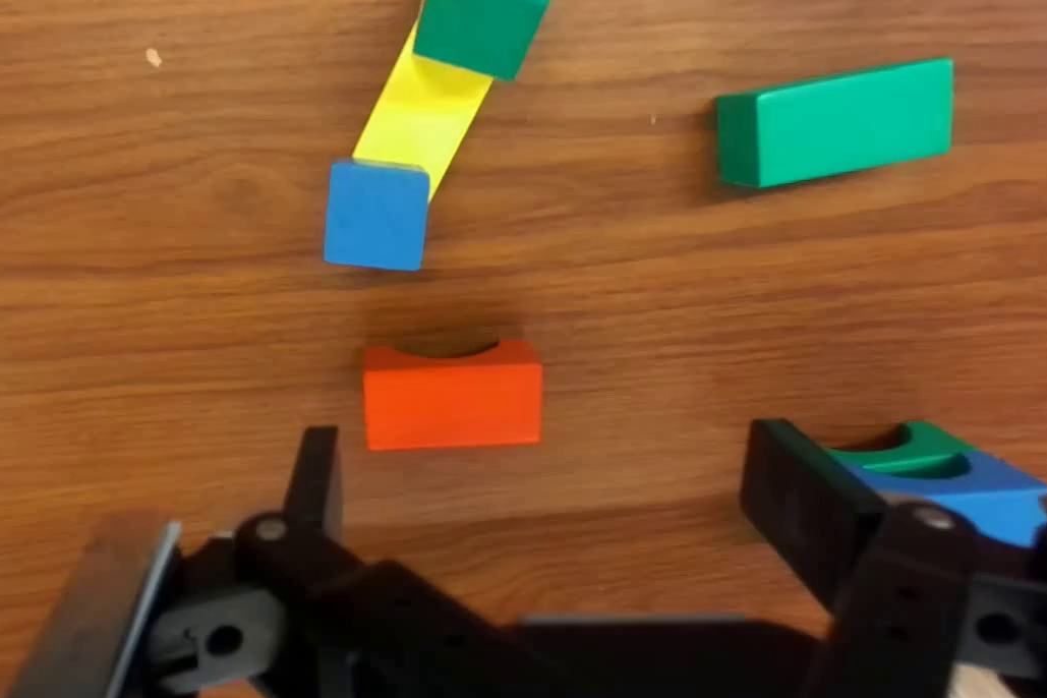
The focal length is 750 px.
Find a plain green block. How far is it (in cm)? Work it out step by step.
Pixel: (828, 125)
Edge pixels: (829, 76), (846, 171)
Apparent size = sqrt((846 - 829)^2 + (171 - 76)^2) = 97 px
Real size: about 2.9 cm
Depth = focal length * real size / apparent size = 750 * 2.9 / 97 = 22.4 cm
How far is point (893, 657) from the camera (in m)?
0.081
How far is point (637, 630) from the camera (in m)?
0.095
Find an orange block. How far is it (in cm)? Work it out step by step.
Pixel: (444, 403)
Edge pixels: (364, 399), (542, 391)
Apparent size = sqrt((542 - 364)^2 + (399 - 391)^2) = 178 px
Real size: about 5.7 cm
Depth = focal length * real size / apparent size = 750 * 5.7 / 178 = 24.0 cm
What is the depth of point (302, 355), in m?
0.273
